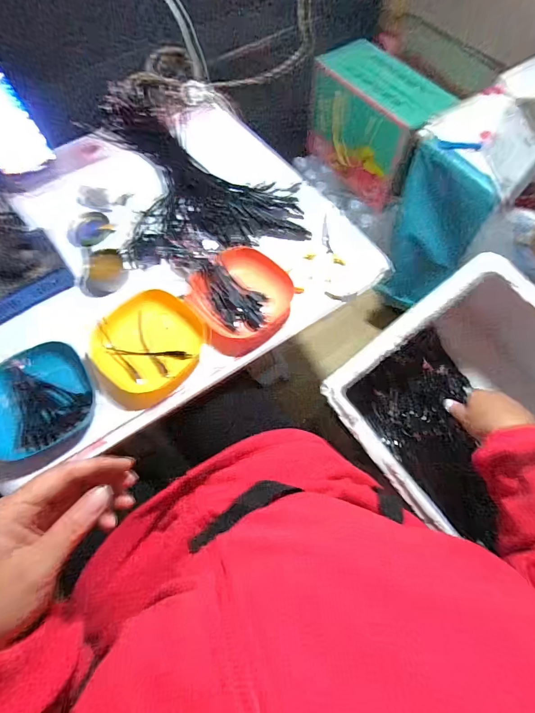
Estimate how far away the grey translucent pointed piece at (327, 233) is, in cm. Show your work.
Edges: (324, 213), (331, 253)
True span ≈ 6.5 cm
Span in the image = √((331 - 324)² + (253 - 213)²) = 41 px
Focal length ≈ 360 px
Distance from the camera = focal length · true span / span in the image = 360 · 6.5 / 41 = 57.1 cm
